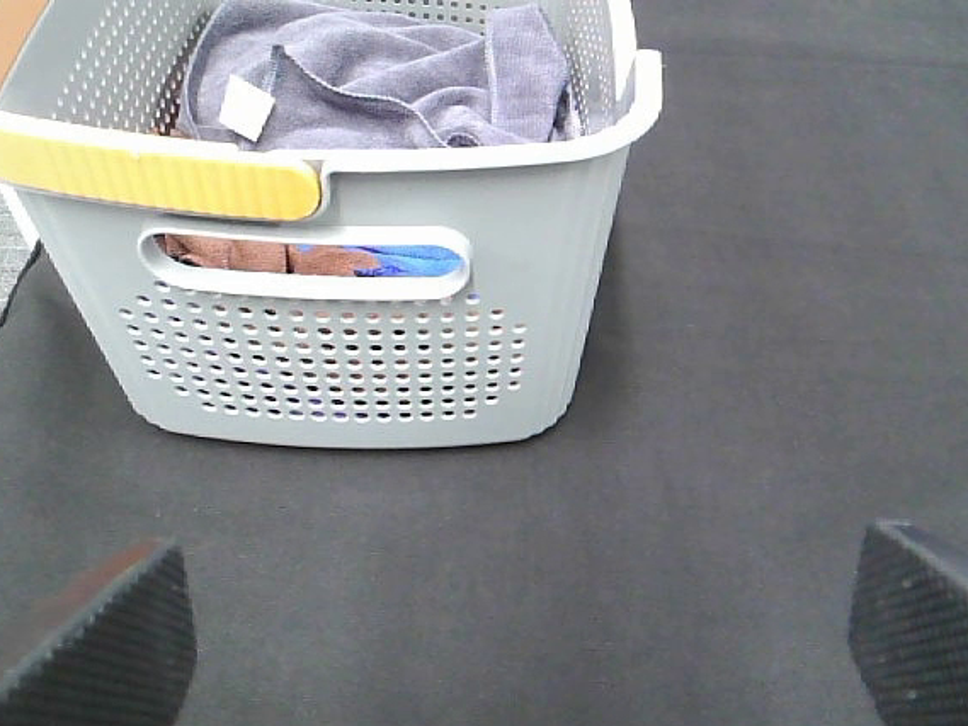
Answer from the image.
**Question:** Looking at the image, is the grey basket at (370, 364) situated on the gripper's left or right?
**Answer:** left

**Question:** tcp to the grey basket at (370, 364) along the approach axis, how far
Use cm.
**Answer:** approximately 23.8 centimetres

